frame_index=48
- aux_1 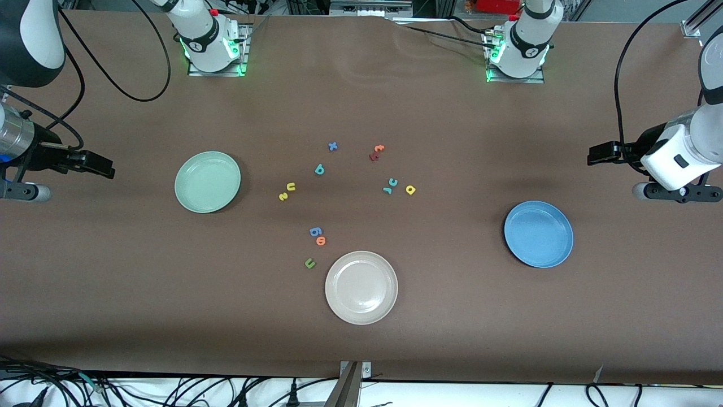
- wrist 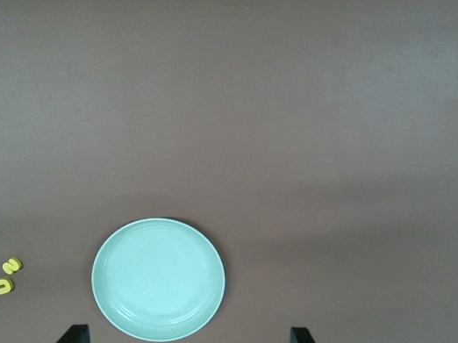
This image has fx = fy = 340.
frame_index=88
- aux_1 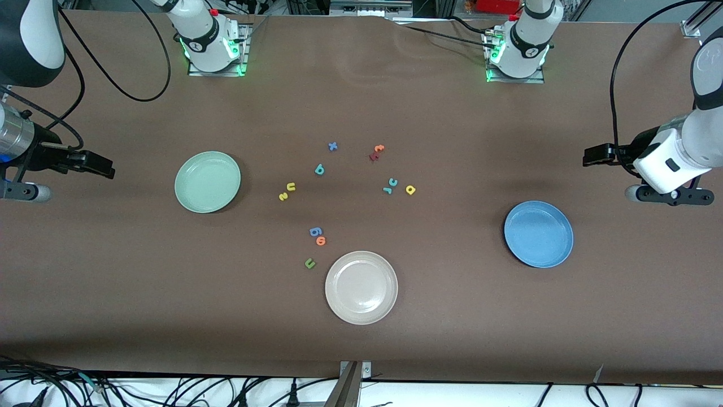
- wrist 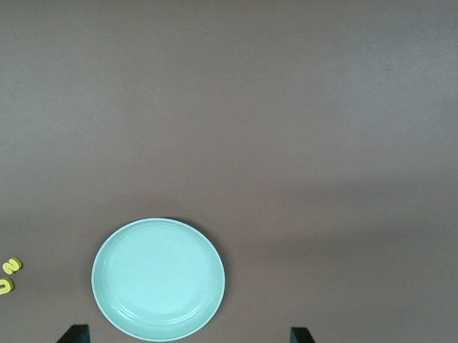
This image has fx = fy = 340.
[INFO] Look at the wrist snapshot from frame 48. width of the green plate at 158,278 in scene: 7.9 inches
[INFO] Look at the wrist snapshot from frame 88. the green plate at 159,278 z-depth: 20.9 inches
